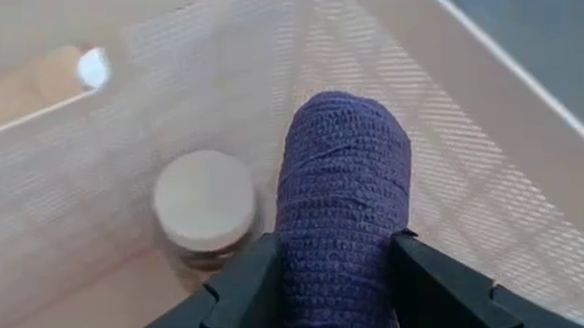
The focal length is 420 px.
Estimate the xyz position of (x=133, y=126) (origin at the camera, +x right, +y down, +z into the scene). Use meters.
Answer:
(-0.077, -0.018, 0.207)

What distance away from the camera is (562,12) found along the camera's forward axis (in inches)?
70.16

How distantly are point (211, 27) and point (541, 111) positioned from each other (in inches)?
5.45

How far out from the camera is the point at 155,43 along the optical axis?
18.1 cm

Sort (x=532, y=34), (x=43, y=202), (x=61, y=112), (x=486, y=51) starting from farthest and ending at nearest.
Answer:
(x=532, y=34) → (x=43, y=202) → (x=61, y=112) → (x=486, y=51)

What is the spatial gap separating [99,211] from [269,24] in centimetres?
14.1

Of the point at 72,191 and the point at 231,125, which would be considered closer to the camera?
the point at 72,191

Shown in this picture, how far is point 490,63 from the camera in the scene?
146 millimetres

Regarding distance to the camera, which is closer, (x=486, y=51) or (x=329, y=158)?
(x=329, y=158)

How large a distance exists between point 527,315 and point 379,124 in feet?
0.206

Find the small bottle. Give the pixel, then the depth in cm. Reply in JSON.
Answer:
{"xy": [205, 202], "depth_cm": 21.3}

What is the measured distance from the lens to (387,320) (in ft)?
0.311

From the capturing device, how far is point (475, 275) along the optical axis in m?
0.077

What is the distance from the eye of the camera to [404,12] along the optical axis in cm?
16.4

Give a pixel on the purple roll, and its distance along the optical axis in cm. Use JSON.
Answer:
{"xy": [342, 219], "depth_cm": 9.8}

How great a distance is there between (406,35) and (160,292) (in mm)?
237

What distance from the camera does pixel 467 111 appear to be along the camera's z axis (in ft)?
0.531

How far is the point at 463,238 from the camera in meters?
0.193

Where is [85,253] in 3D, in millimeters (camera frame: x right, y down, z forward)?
(-128, 56, 262)
